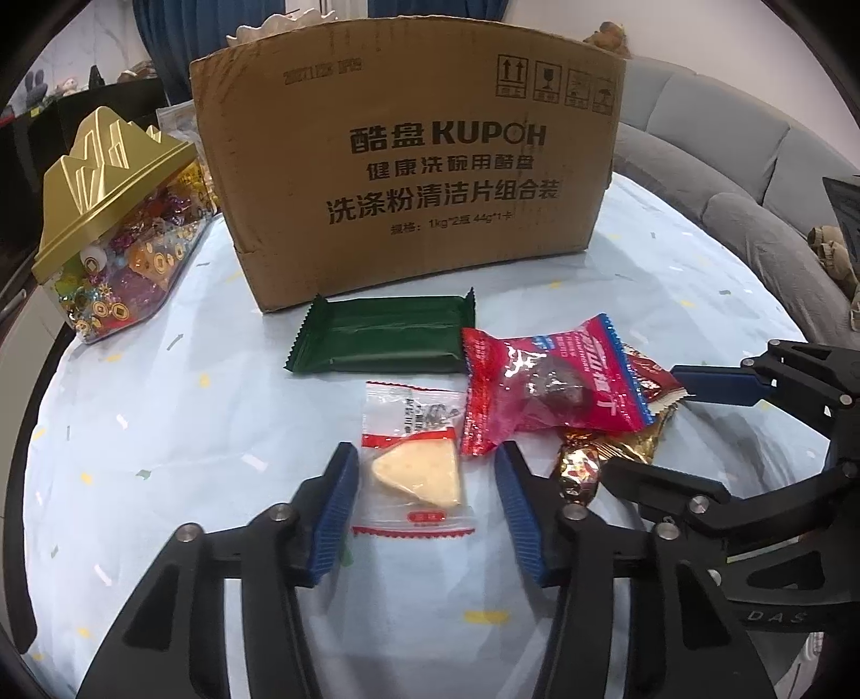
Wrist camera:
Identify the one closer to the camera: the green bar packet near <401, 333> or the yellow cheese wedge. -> I'd say the yellow cheese wedge.
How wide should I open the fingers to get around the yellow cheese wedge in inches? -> Something like 1.2 inches.
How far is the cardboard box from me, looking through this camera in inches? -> It's roughly 5.0 inches from the lens.
